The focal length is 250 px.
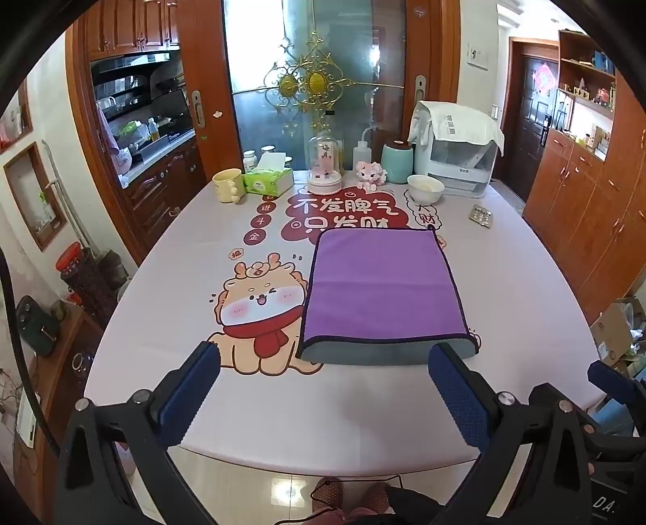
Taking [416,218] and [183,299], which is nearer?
[183,299]

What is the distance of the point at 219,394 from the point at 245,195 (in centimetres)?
61.4

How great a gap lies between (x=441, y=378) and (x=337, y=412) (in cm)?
26.3

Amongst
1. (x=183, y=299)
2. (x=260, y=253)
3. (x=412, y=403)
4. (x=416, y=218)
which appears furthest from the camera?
(x=416, y=218)

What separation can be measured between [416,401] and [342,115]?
33.84 inches

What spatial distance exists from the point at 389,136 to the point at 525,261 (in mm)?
620

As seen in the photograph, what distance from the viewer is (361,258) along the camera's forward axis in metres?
0.516

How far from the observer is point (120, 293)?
1.222 meters

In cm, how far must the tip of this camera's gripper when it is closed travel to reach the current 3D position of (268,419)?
25.4

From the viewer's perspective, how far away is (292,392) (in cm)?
33.2

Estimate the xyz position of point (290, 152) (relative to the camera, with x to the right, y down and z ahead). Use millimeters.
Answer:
(-117, -458, 860)

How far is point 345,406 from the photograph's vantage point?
315mm

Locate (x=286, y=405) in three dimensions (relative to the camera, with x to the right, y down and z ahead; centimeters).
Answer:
(-4.9, 18.8, 31.8)

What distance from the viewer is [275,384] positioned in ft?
1.119

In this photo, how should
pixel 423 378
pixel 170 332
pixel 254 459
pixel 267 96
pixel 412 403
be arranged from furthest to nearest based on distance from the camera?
pixel 267 96
pixel 170 332
pixel 423 378
pixel 412 403
pixel 254 459

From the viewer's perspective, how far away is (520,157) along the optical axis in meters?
2.169

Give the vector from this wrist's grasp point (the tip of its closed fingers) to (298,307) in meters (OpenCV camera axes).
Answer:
(-0.040, 0.025, 0.311)

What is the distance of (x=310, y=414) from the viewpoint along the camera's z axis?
0.308 m

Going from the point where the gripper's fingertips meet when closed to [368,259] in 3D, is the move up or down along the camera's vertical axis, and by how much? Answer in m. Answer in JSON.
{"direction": "up", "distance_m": 0.064}

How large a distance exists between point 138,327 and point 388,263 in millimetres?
545

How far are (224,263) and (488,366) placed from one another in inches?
22.25

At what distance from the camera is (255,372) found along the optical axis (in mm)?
354

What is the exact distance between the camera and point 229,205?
0.713 m

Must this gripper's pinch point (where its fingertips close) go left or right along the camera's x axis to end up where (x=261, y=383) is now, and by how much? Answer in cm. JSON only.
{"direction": "left", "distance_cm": 8.9}

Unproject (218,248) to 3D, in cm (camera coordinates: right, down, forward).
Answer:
(-25.0, -6.0, 56.5)

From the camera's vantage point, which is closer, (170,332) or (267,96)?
(170,332)

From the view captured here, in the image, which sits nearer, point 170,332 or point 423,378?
point 423,378
